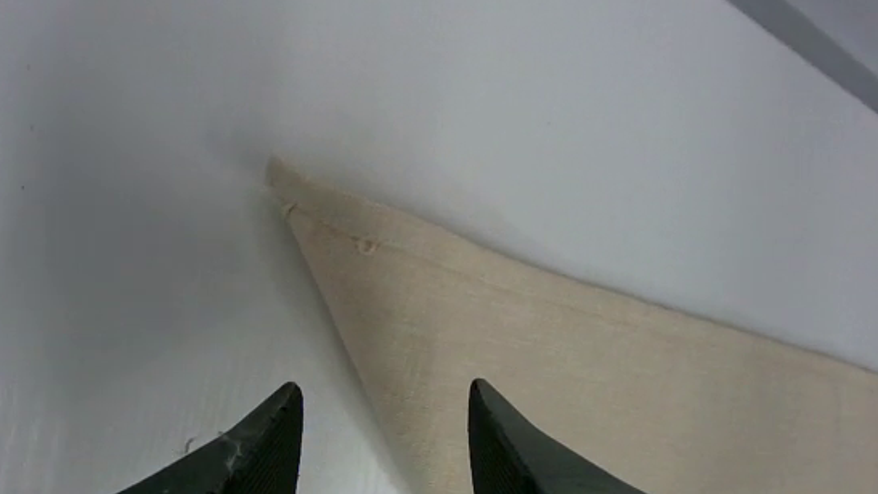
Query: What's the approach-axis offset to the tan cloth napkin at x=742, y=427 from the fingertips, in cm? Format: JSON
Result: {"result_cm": 7.3}
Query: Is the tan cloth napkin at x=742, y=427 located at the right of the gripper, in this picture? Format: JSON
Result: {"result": true}
